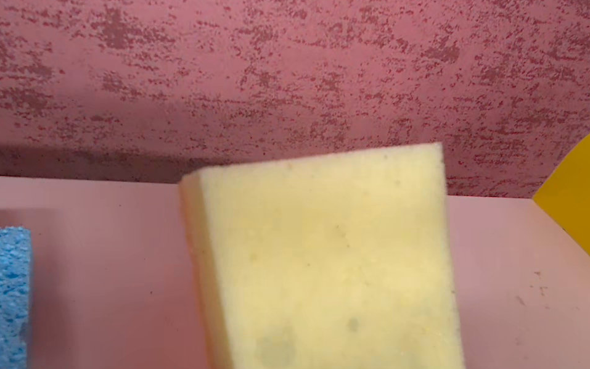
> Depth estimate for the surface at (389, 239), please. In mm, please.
99 mm
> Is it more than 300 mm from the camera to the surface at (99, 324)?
no
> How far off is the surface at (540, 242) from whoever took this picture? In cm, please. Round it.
30 cm
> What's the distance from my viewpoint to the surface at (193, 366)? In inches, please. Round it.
6 in
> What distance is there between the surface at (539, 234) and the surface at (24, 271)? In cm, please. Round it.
32 cm
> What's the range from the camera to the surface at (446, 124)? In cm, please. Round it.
47 cm
